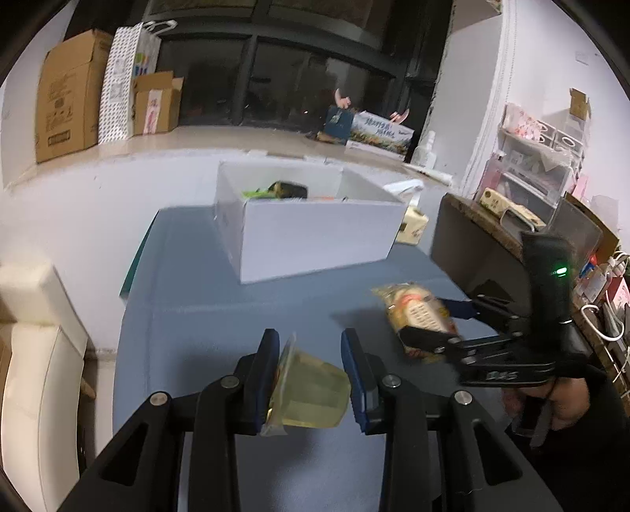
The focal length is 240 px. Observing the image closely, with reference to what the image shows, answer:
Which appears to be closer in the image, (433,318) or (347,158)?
(433,318)

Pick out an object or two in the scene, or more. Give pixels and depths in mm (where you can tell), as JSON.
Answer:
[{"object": "blue counter", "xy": [205, 299], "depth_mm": 288}, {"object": "open white box", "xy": [315, 240], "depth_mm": 339}, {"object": "clear jelly cup", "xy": [310, 387]}]

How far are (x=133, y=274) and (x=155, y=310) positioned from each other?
36.3 centimetres

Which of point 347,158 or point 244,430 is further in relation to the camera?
point 347,158

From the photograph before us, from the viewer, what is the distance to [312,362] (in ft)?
0.349

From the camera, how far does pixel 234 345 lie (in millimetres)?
247

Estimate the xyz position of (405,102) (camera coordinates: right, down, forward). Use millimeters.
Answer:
(474, -847, 919)

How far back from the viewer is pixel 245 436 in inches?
6.76

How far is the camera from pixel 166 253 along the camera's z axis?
1.114ft

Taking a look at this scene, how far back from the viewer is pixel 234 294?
0.307m

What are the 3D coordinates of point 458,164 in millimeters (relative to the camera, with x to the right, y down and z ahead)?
(552, -406, 715)

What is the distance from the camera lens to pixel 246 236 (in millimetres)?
282

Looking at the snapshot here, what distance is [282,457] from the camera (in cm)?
16.4

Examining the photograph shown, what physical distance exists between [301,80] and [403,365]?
1.098 metres

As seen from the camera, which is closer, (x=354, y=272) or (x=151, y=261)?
(x=151, y=261)

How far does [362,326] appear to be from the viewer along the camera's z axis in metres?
0.312

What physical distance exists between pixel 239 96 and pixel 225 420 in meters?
1.070

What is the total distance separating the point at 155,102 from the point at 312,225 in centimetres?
69.9
